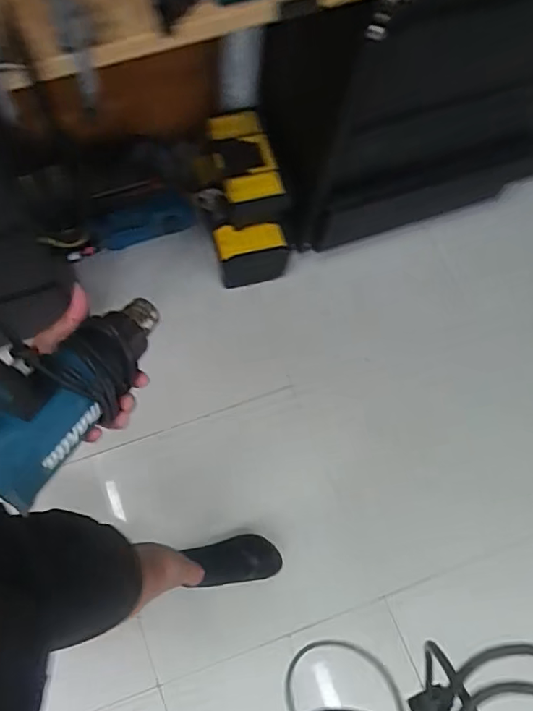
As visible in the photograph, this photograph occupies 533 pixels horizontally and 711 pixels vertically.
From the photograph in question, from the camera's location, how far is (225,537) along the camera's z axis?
53.42 inches

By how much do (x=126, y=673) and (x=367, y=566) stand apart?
66.1 centimetres

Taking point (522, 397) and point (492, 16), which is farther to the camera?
point (522, 397)

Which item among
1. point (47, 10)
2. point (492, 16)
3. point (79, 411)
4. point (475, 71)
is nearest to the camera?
point (79, 411)

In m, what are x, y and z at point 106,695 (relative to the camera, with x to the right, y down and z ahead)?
(-0.384, 0.822, 1.166)

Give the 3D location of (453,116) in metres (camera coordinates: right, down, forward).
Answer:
(0.420, -0.540, 1.345)

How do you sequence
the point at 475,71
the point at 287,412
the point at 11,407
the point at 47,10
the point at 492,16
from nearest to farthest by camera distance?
the point at 11,407
the point at 47,10
the point at 492,16
the point at 475,71
the point at 287,412

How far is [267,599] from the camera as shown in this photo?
1.31 m

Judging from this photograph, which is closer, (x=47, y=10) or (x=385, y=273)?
(x=47, y=10)

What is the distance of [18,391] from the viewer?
397 millimetres

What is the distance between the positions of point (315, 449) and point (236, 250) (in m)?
0.60

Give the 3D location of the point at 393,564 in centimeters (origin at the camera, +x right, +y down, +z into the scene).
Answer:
(32.0, 54.7, 137.4)

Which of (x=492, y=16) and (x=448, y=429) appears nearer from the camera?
(x=492, y=16)

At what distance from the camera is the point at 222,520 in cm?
137.6

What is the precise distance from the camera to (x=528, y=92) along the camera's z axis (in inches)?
53.99

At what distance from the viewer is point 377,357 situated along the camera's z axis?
1598mm

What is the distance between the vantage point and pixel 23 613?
0.48 metres

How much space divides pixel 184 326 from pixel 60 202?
635 mm

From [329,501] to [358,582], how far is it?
0.708 feet

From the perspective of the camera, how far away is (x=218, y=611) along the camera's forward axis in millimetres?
1313

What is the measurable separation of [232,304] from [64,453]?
3.893 feet

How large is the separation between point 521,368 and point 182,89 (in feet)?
3.92

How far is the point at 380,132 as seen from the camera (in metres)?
1.31
